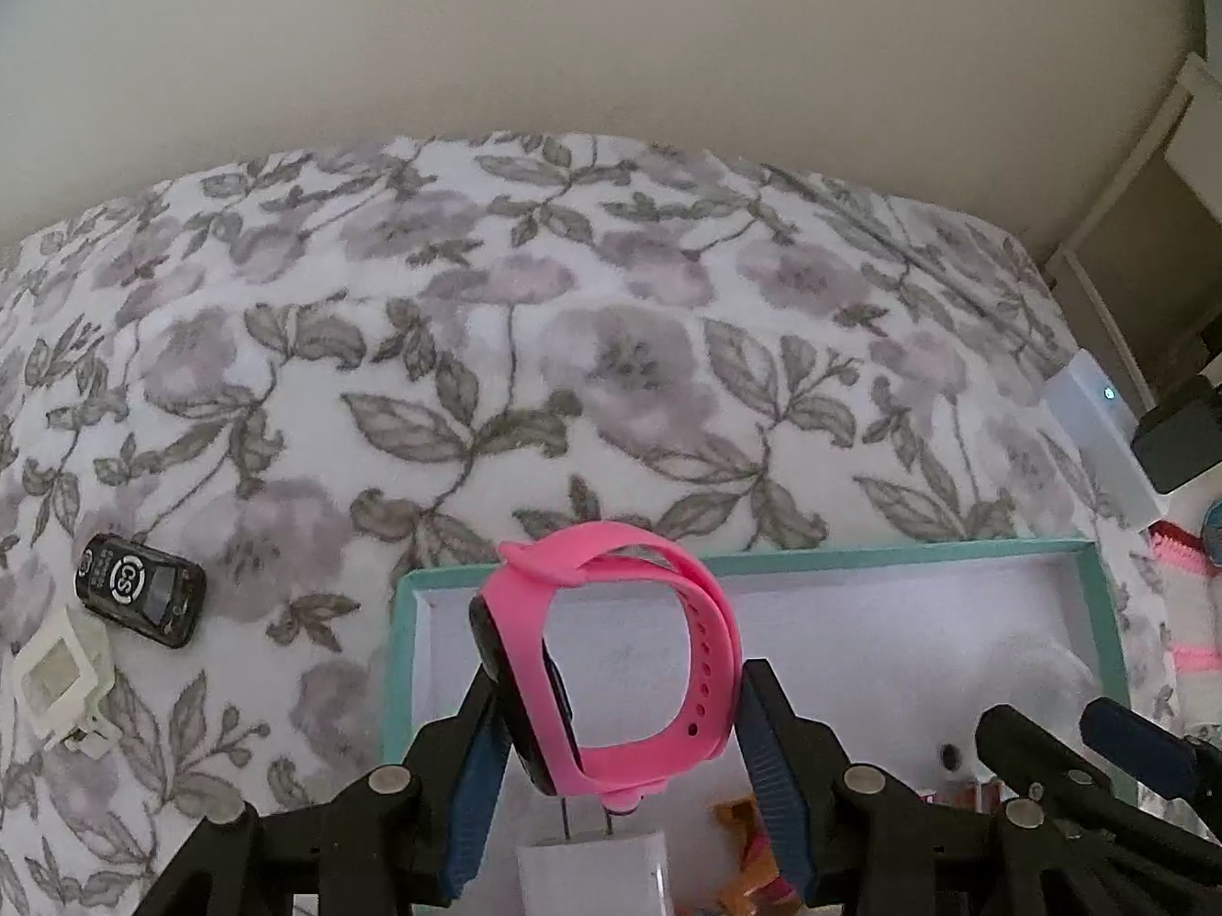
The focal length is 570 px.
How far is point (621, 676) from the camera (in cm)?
17.9
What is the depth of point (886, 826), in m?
0.07
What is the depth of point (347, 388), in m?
0.21
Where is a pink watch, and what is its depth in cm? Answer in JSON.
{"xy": [508, 613], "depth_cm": 9.0}
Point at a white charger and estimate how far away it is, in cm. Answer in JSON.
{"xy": [599, 903], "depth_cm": 12.7}
